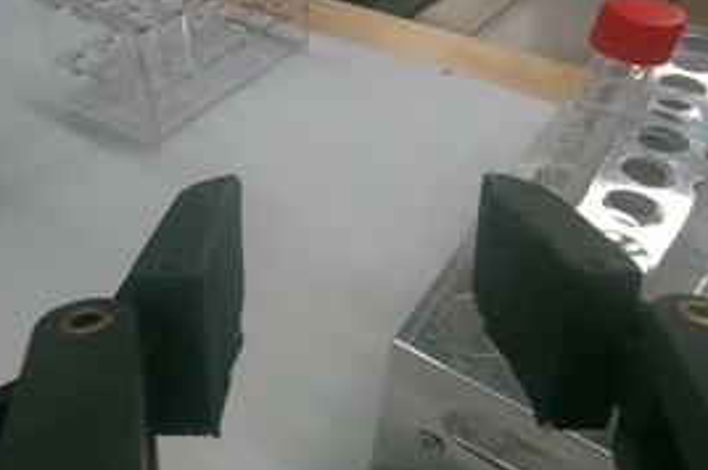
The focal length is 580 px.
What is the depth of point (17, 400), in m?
0.06
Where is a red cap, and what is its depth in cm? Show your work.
Location: (640, 22)
Edges: (597, 15), (677, 41)
Apparent span = √((677 − 597)² + (41 − 15)²) = 84 px
Physical span ≈ 2.0 cm
Distance from the camera = focal length × physical span / apparent span = 580 × 2.0 / 84 = 13.8 cm
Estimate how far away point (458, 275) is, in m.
0.16
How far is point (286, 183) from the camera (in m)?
0.30
